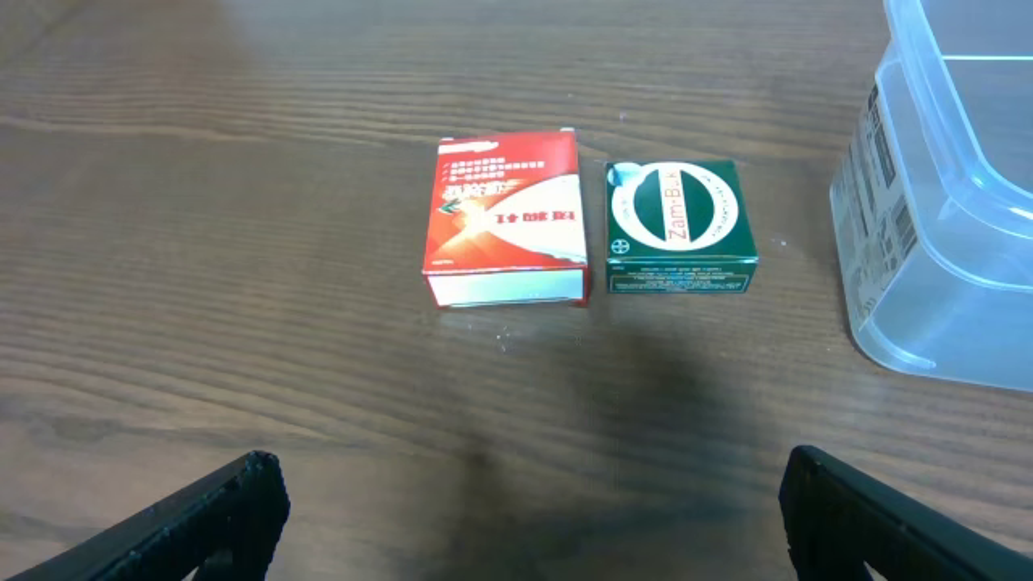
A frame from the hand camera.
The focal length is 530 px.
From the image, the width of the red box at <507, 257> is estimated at 6.9 cm.
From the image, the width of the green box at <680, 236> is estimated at 6.1 cm.
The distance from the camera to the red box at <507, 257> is 22.6 cm.
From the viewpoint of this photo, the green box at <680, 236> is 22.7 cm away.
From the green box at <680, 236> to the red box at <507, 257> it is 7.5 cm.
